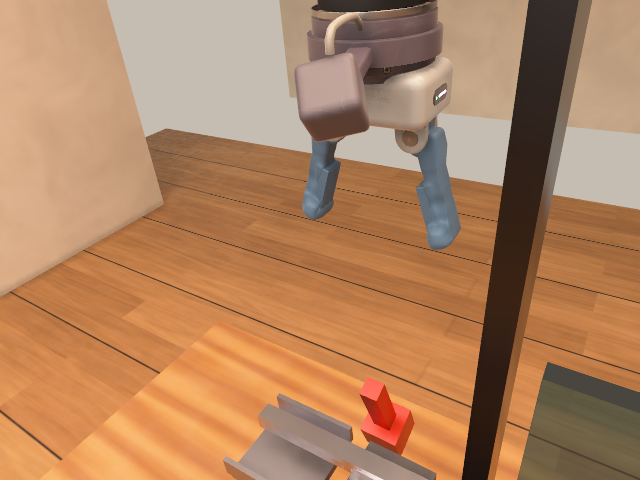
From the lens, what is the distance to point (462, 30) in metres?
3.80

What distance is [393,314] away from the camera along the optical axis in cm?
204.2

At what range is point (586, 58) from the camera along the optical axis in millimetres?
3440

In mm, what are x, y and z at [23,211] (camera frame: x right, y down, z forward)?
(-1471, -141, 2371)

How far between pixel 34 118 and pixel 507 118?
3.38 meters

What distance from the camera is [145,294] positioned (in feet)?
7.54

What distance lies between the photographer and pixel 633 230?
2.44 m

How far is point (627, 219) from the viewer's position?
8.311 feet

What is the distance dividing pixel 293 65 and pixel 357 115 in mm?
4956

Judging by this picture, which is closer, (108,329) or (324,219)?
(108,329)

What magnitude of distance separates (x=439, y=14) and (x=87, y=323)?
3410 millimetres

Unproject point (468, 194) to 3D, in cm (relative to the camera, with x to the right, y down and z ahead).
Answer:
(90.3, -27.7, 290.5)

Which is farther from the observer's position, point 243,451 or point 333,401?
point 333,401

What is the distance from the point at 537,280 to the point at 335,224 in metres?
1.09

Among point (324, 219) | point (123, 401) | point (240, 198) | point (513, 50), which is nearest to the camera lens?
point (123, 401)

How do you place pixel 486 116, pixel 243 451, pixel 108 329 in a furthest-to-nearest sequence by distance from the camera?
pixel 486 116 → pixel 108 329 → pixel 243 451

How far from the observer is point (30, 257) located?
2454 millimetres

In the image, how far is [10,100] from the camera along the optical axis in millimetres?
2206

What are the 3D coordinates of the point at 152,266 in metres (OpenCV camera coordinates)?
(-0.876, 0.139, 2.499)

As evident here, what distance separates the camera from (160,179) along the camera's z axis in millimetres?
3457

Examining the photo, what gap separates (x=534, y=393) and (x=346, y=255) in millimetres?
1100

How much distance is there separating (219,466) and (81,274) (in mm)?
2187

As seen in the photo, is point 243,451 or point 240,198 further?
point 240,198
